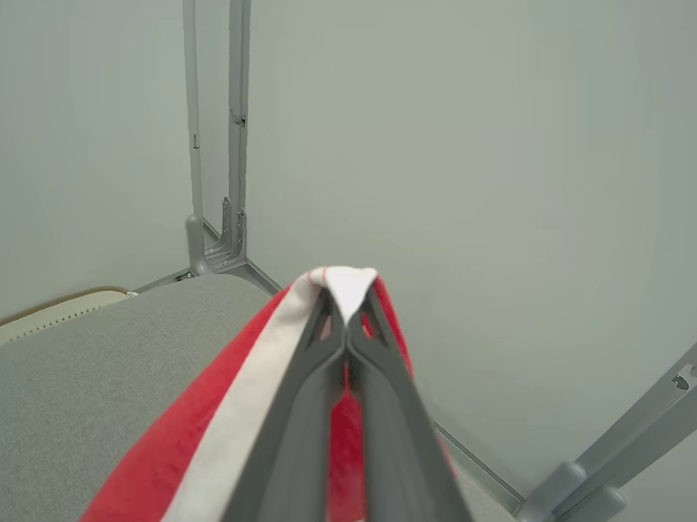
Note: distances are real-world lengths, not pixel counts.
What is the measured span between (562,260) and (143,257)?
928 millimetres

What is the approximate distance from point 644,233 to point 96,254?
101.4 cm

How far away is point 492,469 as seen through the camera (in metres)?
0.738

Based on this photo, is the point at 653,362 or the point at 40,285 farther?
the point at 40,285

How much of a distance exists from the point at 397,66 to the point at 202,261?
782mm

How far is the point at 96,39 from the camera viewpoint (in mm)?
654

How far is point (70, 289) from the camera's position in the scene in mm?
855

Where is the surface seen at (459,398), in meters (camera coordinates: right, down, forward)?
(0.215, 0.265, 0.745)

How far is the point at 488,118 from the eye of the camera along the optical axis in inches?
20.92

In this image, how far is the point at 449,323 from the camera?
71.4cm

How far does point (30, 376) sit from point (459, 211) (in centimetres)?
63.4

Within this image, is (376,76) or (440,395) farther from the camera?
(440,395)

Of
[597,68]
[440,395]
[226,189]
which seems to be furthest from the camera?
[226,189]

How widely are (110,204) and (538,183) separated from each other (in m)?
0.839

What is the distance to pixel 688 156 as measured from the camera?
39.9 cm

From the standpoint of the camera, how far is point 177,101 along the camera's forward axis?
2.761ft

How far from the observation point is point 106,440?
1.304ft

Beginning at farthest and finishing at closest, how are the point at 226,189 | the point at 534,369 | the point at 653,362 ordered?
the point at 226,189 > the point at 534,369 > the point at 653,362

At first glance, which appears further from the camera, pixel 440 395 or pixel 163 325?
pixel 440 395

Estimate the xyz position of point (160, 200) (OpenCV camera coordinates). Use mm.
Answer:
(-459, -148, 921)

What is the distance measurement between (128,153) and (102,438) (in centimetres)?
62.2

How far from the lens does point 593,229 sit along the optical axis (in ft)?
1.617

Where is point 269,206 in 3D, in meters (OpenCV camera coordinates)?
(-0.205, -0.142, 1.005)
